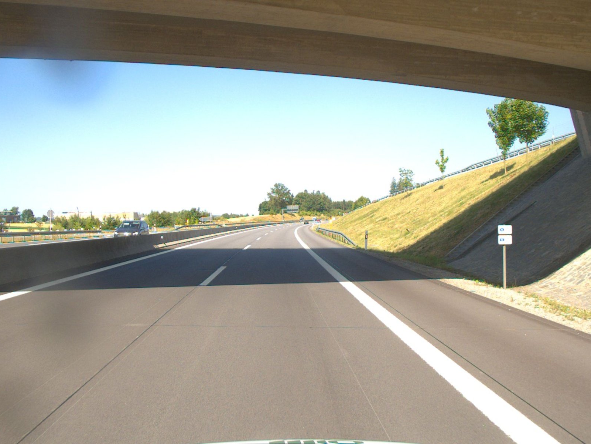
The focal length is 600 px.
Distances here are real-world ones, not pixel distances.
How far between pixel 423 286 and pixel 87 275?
917cm

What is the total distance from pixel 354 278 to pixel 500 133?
46.0 meters

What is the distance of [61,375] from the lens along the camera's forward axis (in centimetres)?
586

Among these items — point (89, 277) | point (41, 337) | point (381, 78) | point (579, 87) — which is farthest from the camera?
point (579, 87)

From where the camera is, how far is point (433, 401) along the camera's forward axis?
525cm

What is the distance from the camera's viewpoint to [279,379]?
583cm

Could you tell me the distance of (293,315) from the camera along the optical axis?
980 cm

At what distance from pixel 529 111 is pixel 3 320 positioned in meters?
47.1

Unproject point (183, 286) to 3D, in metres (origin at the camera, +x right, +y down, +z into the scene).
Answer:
(-2.65, 1.46, 14.11)

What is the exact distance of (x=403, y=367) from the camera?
6.41m

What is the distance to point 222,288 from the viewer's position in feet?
44.6

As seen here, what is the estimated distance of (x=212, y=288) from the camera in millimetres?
13566

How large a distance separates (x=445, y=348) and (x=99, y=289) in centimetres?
848

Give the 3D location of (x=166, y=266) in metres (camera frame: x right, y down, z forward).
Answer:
(-4.41, 1.43, 20.21)

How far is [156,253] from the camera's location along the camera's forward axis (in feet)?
90.1

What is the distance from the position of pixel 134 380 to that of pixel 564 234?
19.2m

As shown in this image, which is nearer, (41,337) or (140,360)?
(140,360)

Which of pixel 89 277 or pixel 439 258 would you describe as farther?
pixel 439 258

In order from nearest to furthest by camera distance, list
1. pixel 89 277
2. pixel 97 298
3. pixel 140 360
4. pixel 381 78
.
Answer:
pixel 140 360 < pixel 97 298 < pixel 89 277 < pixel 381 78

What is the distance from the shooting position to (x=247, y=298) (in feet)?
39.2

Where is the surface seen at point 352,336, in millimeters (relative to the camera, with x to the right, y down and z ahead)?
(786, 1508, 8302)

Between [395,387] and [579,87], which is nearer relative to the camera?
[395,387]

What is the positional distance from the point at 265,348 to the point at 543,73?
2294 centimetres
